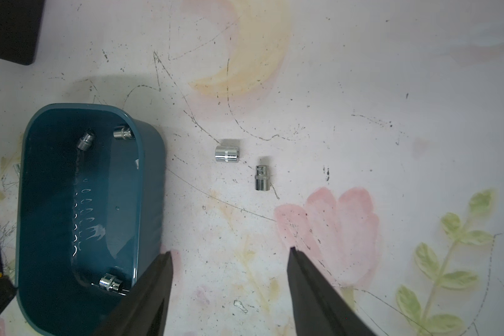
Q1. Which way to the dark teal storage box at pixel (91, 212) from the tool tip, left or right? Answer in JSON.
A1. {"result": "left"}

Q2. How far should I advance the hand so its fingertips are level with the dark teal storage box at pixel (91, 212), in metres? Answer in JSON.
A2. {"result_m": 0.163}

